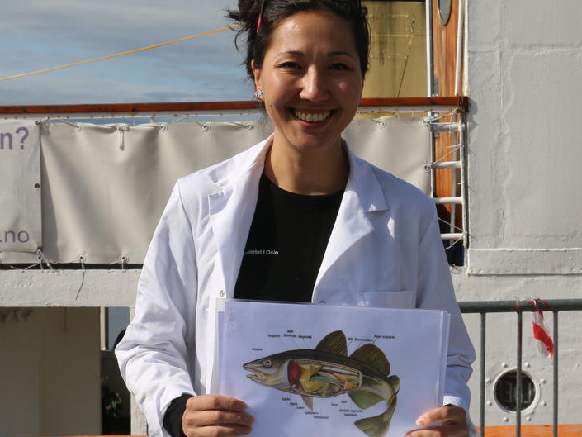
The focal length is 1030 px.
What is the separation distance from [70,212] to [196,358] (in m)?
5.83

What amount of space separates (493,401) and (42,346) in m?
4.35

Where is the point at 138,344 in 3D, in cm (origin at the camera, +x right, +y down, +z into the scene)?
(-37, 31, 254)

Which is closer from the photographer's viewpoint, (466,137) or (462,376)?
(462,376)

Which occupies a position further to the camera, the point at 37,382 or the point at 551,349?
the point at 37,382

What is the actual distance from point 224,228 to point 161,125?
18.2 feet

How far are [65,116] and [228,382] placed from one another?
600cm

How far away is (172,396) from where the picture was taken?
2399 mm

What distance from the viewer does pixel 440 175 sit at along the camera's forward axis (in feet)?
30.7

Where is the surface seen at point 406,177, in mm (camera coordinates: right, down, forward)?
(900, -321, 7950)

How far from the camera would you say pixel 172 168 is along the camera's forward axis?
26.4ft

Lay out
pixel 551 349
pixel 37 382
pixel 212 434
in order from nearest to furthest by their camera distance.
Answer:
pixel 212 434, pixel 551 349, pixel 37 382

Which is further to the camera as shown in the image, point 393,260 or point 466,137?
point 466,137

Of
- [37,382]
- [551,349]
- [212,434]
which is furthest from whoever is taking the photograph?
[37,382]

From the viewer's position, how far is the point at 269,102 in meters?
2.56

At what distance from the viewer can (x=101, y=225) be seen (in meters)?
8.17

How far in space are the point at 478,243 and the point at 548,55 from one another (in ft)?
5.01

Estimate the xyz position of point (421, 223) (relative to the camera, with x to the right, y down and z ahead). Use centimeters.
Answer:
(34, 1, 269)

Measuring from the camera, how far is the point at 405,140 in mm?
7907

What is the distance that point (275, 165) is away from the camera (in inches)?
106

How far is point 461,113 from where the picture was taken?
7.81 metres

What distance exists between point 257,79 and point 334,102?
0.28m

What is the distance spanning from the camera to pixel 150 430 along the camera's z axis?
2.50 metres
